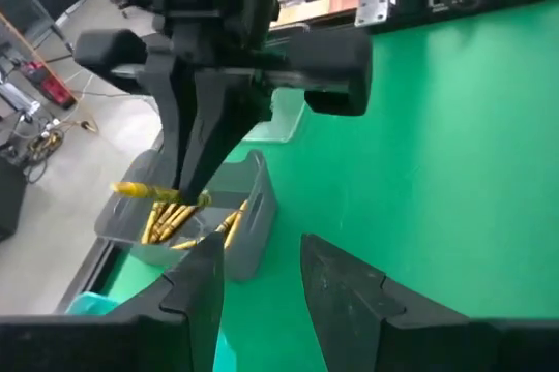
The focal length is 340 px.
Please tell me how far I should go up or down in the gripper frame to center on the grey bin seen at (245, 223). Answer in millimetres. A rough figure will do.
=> down: 92 millimetres
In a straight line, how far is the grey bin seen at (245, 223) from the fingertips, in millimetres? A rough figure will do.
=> 226 millimetres
